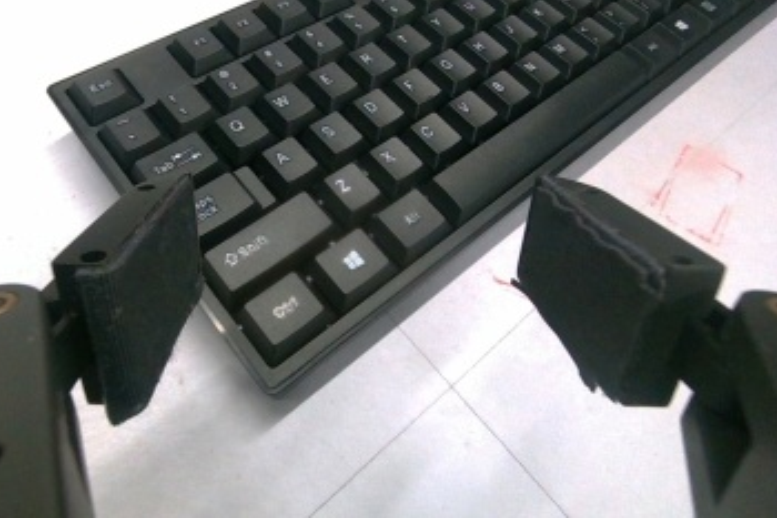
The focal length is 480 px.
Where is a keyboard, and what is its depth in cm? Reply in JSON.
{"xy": [362, 112], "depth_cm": 16.2}
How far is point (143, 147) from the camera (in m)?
0.148
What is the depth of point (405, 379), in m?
0.140
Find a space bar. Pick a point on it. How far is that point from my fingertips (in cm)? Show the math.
Where the fingertips would meet: pixel (350, 230), depth ≈ 10.8 cm
Space bar: pixel (496, 165), depth ≈ 15.9 cm
Forward = object depth - fingertip depth = 15.9 - 10.8 = 5.1 cm
Right of the fingertips ≈ 5.1 cm
Down from the fingertips ≈ -2.4 cm
Straight-line distance = √(forward² + right² + down²) = √(5.1² + 5.1² + (-2.4)²) = 7.6 cm
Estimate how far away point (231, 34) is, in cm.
17.4
